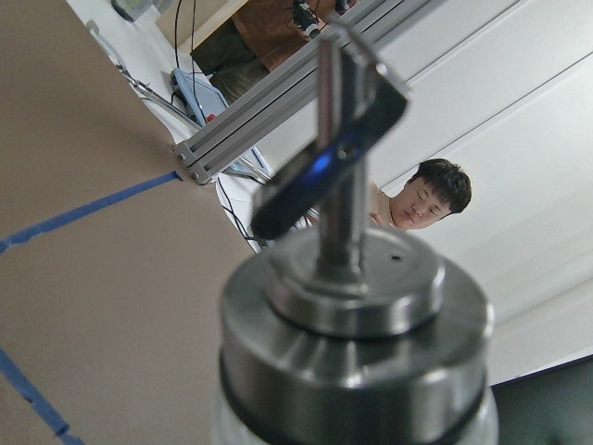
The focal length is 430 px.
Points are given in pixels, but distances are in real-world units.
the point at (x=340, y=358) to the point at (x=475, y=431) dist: 5.1 cm.
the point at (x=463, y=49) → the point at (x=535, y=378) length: 198.2 cm.
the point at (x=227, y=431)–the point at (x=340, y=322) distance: 5.5 cm.
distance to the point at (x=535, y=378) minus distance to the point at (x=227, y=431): 60.3 cm.
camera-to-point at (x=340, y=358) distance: 12.0 cm.
